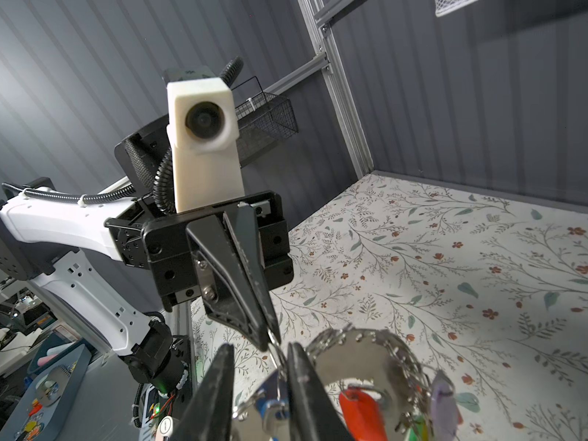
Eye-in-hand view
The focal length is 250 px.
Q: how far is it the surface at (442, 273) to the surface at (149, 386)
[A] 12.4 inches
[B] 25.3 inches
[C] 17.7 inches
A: B
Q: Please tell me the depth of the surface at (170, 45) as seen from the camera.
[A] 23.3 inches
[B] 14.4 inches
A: A
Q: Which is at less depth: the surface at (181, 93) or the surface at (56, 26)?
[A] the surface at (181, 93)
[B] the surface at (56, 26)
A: A
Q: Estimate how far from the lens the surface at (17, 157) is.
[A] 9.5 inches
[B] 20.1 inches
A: B
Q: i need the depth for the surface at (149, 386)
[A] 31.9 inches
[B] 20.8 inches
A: B
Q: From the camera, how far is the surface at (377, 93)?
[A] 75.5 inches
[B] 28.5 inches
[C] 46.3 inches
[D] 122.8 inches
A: B
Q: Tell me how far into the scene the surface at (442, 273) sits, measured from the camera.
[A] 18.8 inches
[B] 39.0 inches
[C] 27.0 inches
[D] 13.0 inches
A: A
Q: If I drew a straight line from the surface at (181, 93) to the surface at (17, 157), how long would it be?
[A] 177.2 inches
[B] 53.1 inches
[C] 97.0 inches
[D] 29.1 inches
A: D
